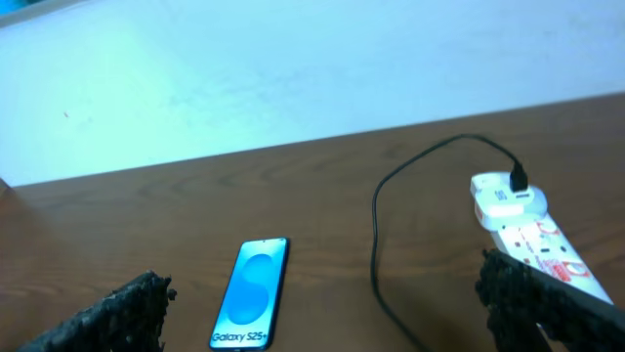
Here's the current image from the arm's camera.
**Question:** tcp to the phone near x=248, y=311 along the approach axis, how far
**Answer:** 0.205 m or so.

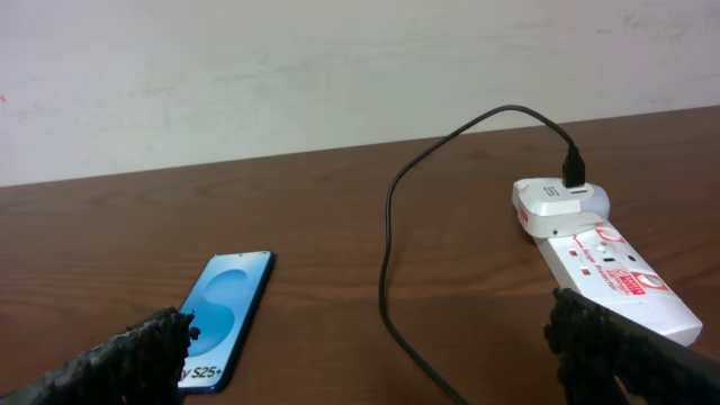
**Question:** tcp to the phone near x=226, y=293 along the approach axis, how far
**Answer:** 0.206 m or so.

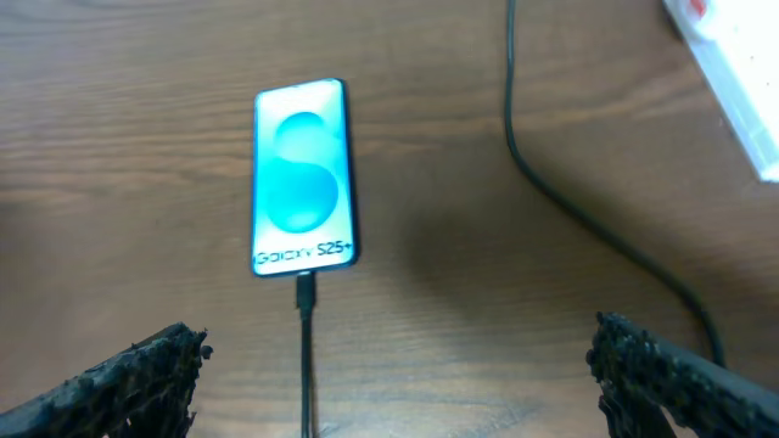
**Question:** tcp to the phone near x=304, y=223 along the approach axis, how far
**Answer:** 0.179 m or so.

